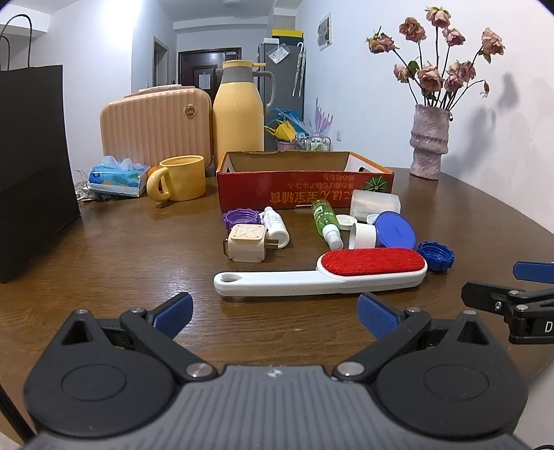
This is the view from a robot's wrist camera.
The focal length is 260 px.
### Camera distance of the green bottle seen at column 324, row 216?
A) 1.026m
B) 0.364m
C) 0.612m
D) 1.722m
B)

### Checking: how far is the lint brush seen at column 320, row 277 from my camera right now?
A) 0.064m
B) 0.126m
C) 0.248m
C)

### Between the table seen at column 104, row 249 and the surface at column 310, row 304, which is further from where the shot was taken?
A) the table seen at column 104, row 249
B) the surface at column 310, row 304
A)

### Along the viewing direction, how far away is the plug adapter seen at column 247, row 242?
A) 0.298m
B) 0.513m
A)

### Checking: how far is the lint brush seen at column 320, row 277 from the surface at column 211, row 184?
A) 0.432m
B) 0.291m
A)

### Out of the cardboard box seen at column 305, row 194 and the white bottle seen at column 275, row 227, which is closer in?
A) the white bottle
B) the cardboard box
A)

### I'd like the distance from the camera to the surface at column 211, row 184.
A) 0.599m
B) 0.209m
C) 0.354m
A)

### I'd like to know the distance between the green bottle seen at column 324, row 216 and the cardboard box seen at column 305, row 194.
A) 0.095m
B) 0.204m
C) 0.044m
A)

